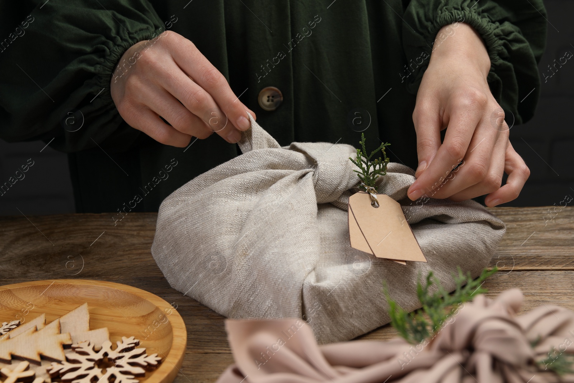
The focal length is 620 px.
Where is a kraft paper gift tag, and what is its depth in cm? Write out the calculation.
Pixel: (381, 229)
Edges: (349, 200), (426, 261)
Apparent size = sqrt((426 - 349)^2 + (261 - 200)^2) = 98 px
Physical size: about 8.1 cm
Distance = focal length * physical size / apparent size = 620 * 8.1 / 98 = 51.2 cm
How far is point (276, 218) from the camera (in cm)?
49.9
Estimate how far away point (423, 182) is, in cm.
52.8
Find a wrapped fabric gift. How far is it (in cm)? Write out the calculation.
Pixel: (304, 239)
Edges: (157, 230), (493, 250)
Apparent size = sqrt((493 - 157)^2 + (250 - 230)^2) = 337 px
Physical size: about 28.1 cm
Distance = focal length * physical size / apparent size = 620 * 28.1 / 337 = 51.7 cm
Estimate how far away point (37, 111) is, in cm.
68.5
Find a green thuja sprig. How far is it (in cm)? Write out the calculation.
Pixel: (434, 305)
Edges: (395, 328), (496, 268)
Apparent size = sqrt((496 - 395)^2 + (328 - 268)^2) = 117 px
Physical size: about 6.8 cm
Distance = focal length * physical size / apparent size = 620 * 6.8 / 117 = 36.0 cm
